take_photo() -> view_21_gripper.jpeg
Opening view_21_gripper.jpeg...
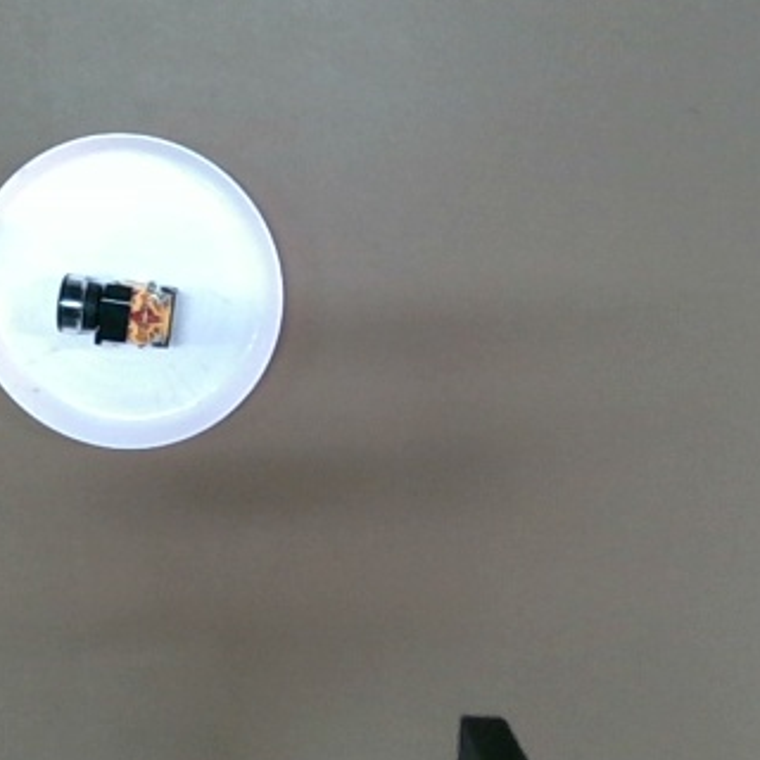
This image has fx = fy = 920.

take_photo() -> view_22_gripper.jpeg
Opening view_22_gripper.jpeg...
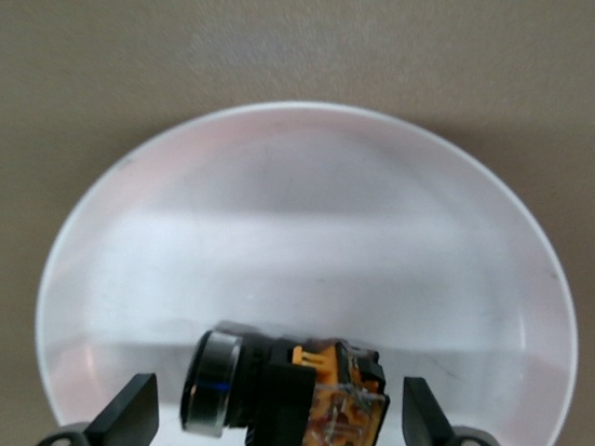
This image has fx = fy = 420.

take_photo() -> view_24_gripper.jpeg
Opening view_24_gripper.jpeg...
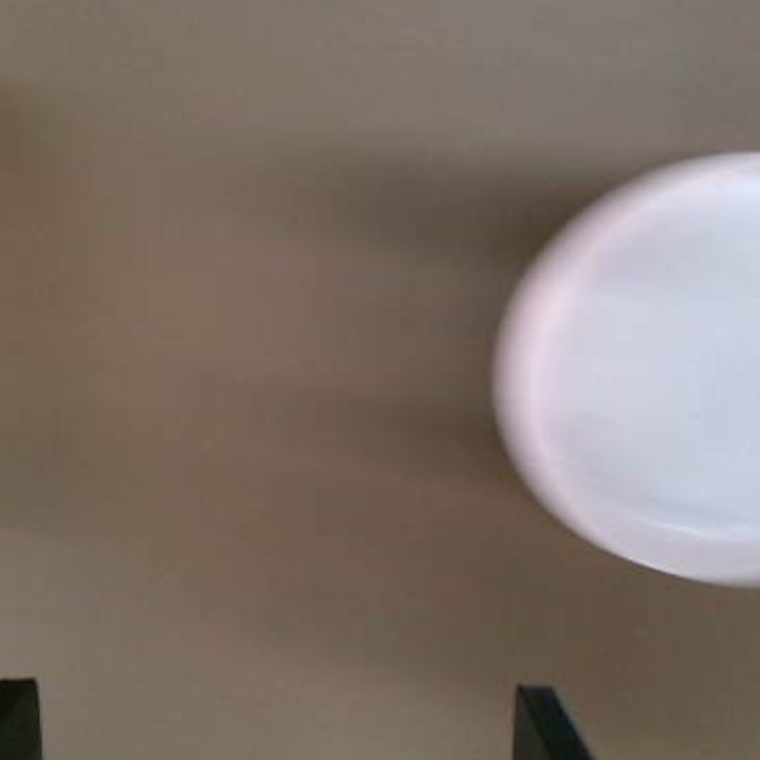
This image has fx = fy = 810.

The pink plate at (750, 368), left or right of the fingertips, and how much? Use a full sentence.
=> Centering the tool tip on the pink plate at (750, 368) calls for a sideways translation of 191 millimetres to the right.
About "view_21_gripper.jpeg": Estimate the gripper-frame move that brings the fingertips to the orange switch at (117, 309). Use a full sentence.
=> To bring the fingertips to the orange switch at (117, 309), the gripper must move 66 millimetres to the left, 72 millimetres up and 376 millimetres forward.
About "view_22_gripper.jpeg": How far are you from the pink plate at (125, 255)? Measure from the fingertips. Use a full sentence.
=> Measured at the fingertips, my distance to the pink plate at (125, 255) is 78 millimetres.
